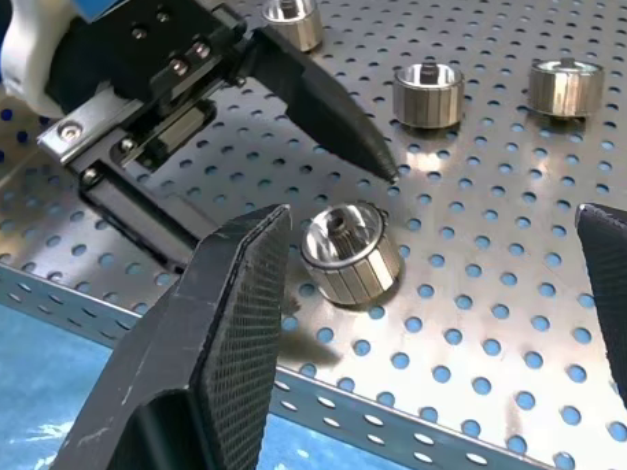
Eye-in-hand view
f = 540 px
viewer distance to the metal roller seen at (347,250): 213 millimetres
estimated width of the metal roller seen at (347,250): 34 millimetres
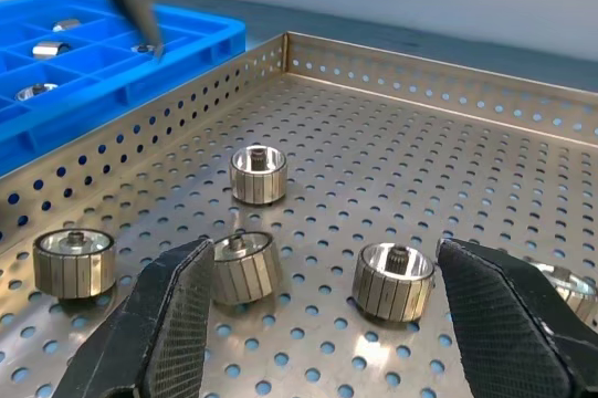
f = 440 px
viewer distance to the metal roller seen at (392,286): 201 millimetres
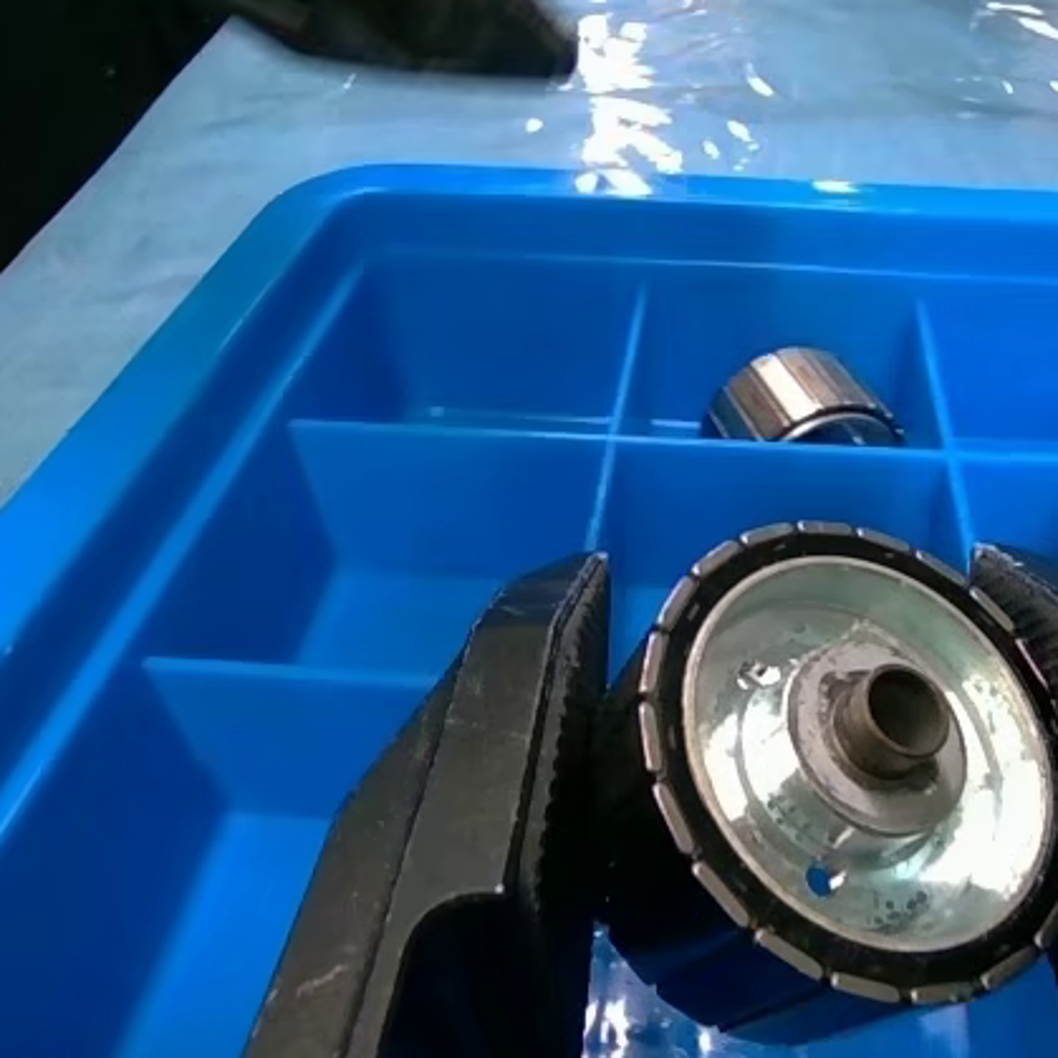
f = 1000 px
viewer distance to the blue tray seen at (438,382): 215 millimetres
